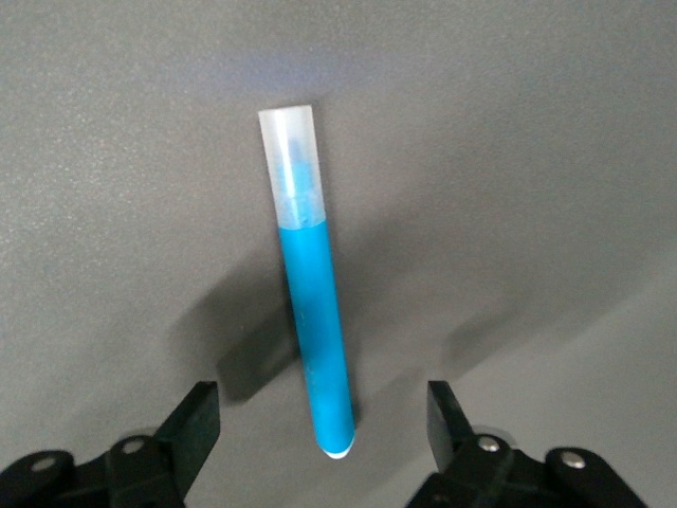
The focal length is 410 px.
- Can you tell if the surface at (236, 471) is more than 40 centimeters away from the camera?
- no
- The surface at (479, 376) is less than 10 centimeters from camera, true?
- no
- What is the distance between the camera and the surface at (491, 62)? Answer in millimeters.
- In camera coordinates, the surface at (491, 62) has a depth of 127 millimeters.
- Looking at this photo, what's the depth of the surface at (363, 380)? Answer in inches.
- The surface at (363, 380) appears at a camera distance of 6.5 inches.
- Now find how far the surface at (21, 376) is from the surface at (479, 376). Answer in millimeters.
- The estimated distance from the surface at (21, 376) to the surface at (479, 376) is 174 millimeters.
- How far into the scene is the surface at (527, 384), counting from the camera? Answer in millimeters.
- In this image, the depth of the surface at (527, 384) is roughly 179 millimeters.
